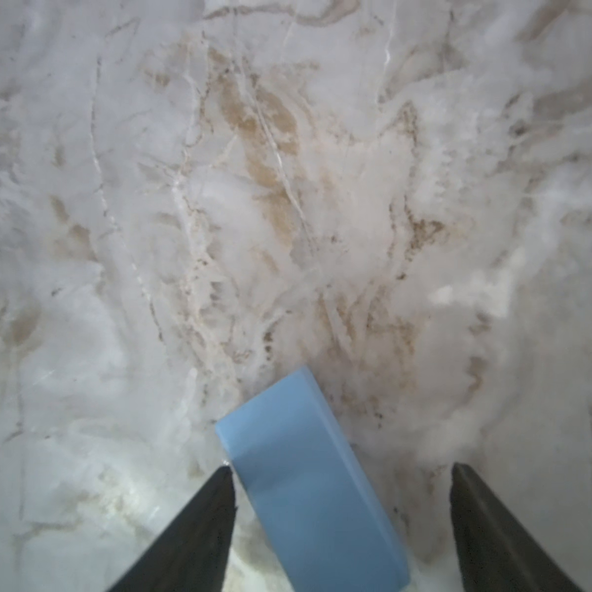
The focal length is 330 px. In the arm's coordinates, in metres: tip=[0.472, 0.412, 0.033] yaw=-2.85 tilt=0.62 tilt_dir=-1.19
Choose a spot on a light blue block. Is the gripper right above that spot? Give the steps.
Light blue block: pixel (336, 545)
Where the gripper would land: (346, 483)
Gap right in the image ~ -0.002 m
Gap up in the image ~ -0.012 m
Image right, in the arm's axes = (cos(yaw), sin(yaw)) = (cos(-2.85), sin(-2.85)) = (-0.958, -0.287)
Image up, in the arm's axes = (-sin(yaw), cos(yaw)) = (0.287, -0.958)
Move = gap right * image right + gap up * image up = -0.002 * (-0.958, -0.287) + (-0.012) * (0.287, -0.958) = (-0.002, 0.012) m
Target = tip + move = (0.472, 0.412) + (-0.002, 0.012) = (0.470, 0.424) m
Distance to move = sqrt((-0.002)**2 + 0.012**2) = 0.012 m
Lined up (within 0.02 m)? 0.012 < 0.02, so yes
